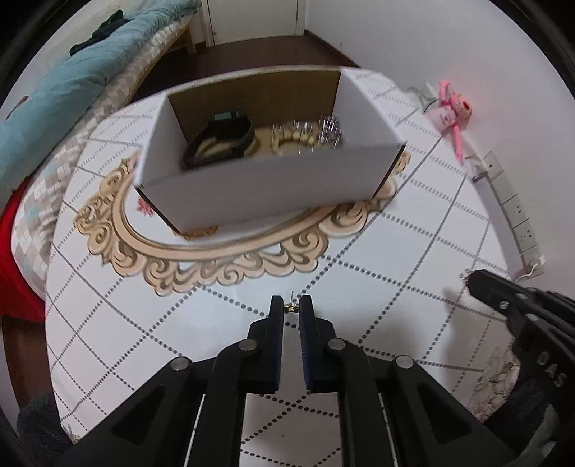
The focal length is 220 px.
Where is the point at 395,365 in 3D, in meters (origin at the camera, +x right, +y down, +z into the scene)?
(0.036, 0.041, 0.060)

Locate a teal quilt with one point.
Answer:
[72, 83]

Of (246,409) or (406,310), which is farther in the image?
(406,310)

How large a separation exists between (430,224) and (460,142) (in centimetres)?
64.3

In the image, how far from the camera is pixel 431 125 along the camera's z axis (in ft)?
0.80

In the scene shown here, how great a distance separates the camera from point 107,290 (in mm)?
150

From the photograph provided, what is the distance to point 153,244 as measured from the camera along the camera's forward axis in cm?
16.8

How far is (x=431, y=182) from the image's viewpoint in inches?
7.94

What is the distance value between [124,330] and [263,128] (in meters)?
0.24

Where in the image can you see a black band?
(219, 138)

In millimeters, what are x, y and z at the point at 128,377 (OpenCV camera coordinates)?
(-137, 114, 124)

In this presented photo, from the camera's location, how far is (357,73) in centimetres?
29.1

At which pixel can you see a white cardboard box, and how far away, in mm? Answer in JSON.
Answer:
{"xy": [273, 183], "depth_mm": 141}

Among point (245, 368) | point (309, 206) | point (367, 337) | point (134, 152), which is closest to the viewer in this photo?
point (245, 368)

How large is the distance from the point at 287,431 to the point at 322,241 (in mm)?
153

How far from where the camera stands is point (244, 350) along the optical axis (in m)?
0.07

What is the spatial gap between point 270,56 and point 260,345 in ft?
5.77

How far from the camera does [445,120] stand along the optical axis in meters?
0.52

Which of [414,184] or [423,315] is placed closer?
[423,315]

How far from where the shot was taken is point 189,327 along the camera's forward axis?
0.476 ft

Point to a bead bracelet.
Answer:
[295,138]

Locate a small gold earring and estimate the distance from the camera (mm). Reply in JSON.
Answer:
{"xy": [290, 306], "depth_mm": 151}
